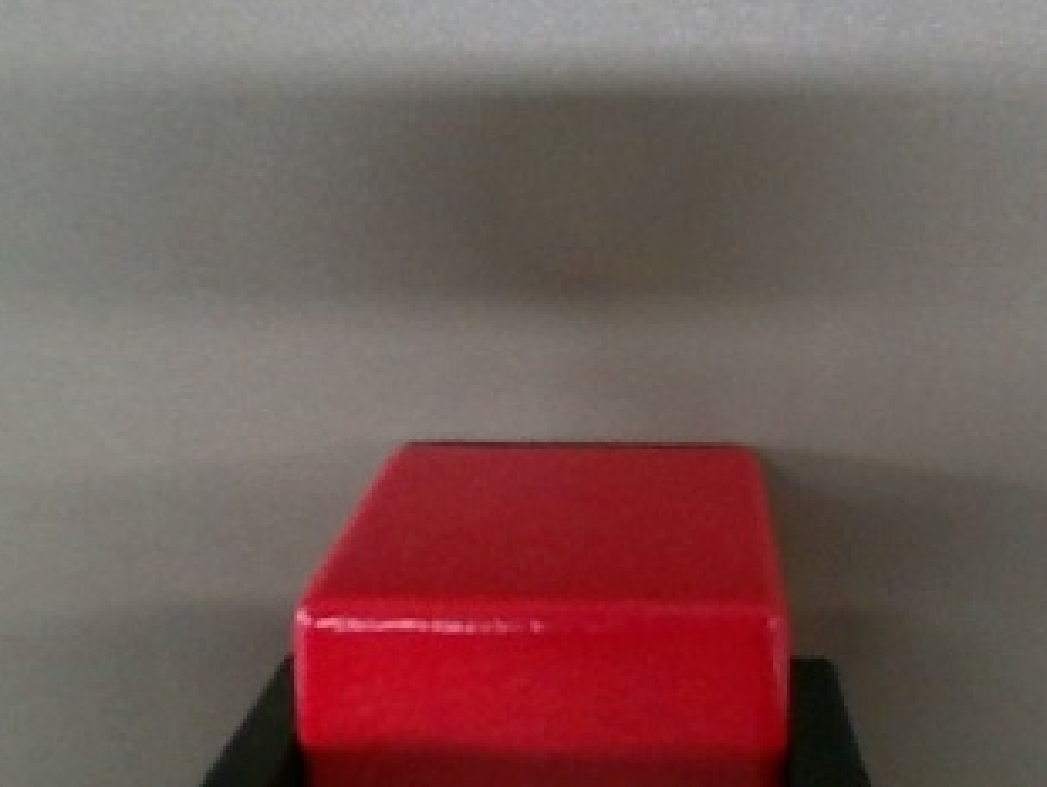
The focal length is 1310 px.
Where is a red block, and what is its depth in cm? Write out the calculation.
Location: (538, 626)
Edge pixels: (302, 738), (785, 738)
Span in pixels = 785 − 302 = 483 px
Physical span ≈ 4.9 cm
Distance from the camera = focal length × physical span / span in pixels = 1310 × 4.9 / 483 = 13.3 cm
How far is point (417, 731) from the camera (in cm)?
13.2
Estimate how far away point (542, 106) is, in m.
0.165
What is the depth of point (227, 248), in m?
0.169
